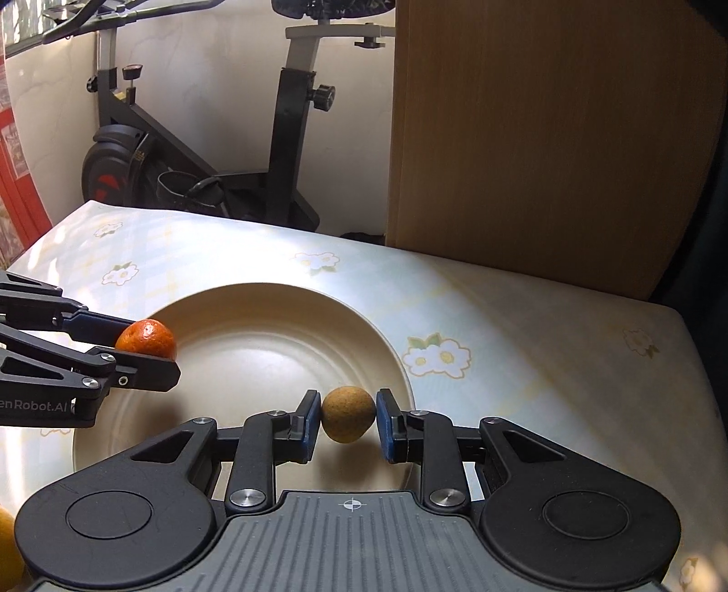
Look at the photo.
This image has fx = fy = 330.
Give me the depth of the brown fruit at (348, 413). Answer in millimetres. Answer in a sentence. The brown fruit at (348, 413) lies at roughly 128 mm from the camera.
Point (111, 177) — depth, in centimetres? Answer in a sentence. Point (111, 177) appears at a camera distance of 75.8 cm.
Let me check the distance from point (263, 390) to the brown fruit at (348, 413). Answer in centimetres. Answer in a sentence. The Euclidean distance from point (263, 390) to the brown fruit at (348, 413) measures 8.2 cm.
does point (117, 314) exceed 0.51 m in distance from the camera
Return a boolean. False
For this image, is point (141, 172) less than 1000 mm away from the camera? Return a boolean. True
